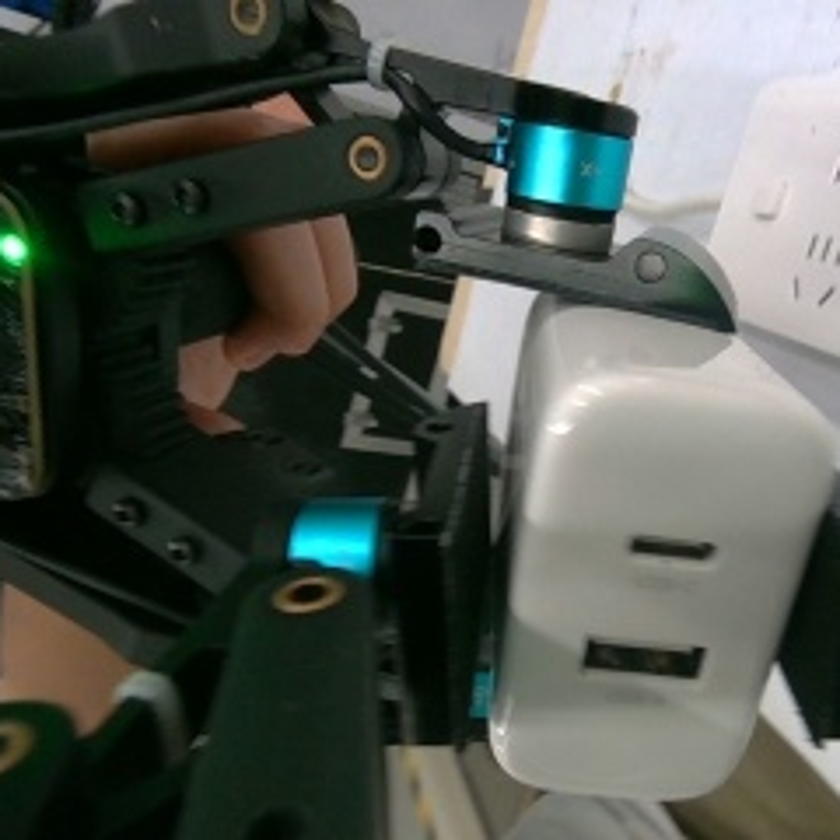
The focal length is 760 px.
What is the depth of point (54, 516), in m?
0.102
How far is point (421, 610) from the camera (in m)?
0.091
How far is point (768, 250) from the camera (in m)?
0.267
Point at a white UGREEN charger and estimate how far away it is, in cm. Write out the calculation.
Pixel: (673, 446)
Edges: (510, 538), (797, 579)
Size in the image = sqrt((797 - 510)^2 + (579 - 538)^2) = 290 px
Actual size: about 2.3 cm
Depth = focal length * actual size / size in the image = 760 * 2.3 / 290 = 6.0 cm
